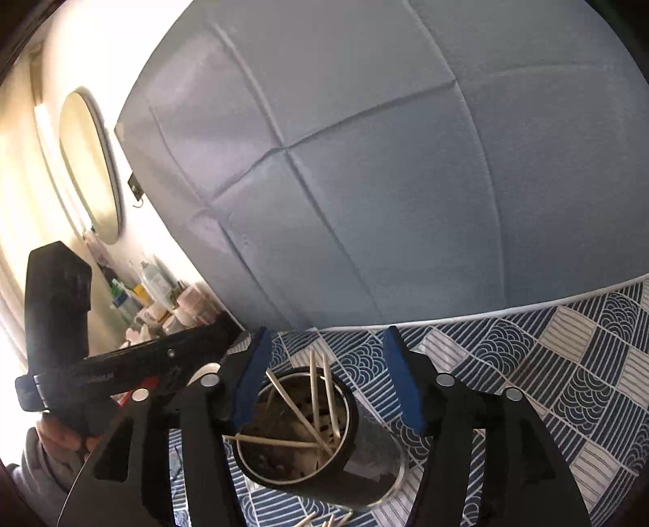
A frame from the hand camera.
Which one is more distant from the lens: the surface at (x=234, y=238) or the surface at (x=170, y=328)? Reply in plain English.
The surface at (x=170, y=328) is more distant.

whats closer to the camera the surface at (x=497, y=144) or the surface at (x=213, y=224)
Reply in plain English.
The surface at (x=497, y=144) is the nearer one.

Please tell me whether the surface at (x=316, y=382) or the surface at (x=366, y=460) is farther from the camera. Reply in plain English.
the surface at (x=316, y=382)

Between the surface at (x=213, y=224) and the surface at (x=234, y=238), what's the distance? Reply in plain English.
They're about 2.0 inches apart.

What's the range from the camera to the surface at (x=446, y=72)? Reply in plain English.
That's 6.0 inches.

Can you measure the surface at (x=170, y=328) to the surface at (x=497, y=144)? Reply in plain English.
Straight line: 30.5 inches.

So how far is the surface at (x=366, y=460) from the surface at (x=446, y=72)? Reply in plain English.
Roughly 12.9 inches.

